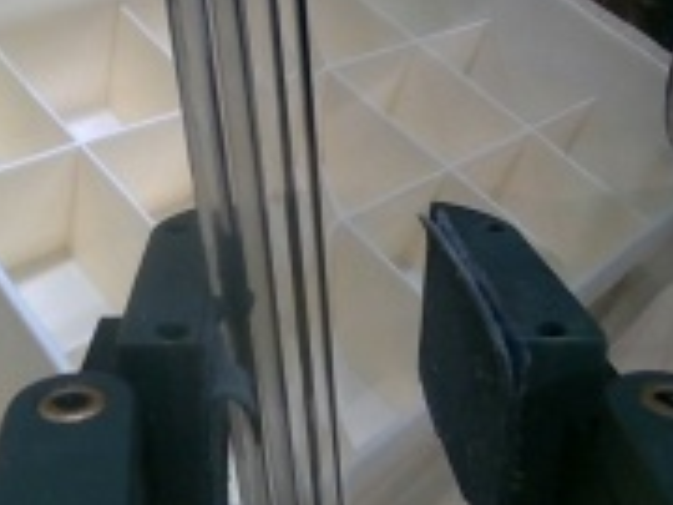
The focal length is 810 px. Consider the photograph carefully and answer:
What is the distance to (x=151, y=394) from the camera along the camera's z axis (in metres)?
0.07

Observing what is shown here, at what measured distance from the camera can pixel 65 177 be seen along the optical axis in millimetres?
246

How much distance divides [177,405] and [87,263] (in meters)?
0.20

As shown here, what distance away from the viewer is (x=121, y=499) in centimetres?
6.0

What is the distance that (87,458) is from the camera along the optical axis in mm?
64

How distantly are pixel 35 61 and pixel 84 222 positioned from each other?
73 mm

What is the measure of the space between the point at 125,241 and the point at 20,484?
0.19m

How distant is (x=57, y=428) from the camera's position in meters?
0.07

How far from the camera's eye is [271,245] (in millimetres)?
82

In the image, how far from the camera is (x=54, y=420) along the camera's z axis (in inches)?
2.65

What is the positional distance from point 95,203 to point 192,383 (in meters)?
0.19

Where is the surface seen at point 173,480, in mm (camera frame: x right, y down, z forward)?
(-16, 22, 78)

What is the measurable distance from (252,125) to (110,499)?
3.7 cm

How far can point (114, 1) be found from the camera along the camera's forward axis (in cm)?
30.0

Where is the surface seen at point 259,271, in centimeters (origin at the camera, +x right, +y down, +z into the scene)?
(-0.8, 0.2, 8.3)

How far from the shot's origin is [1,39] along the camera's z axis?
271 mm

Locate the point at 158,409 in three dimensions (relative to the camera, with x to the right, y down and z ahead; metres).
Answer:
(-0.017, 0.015, 0.076)
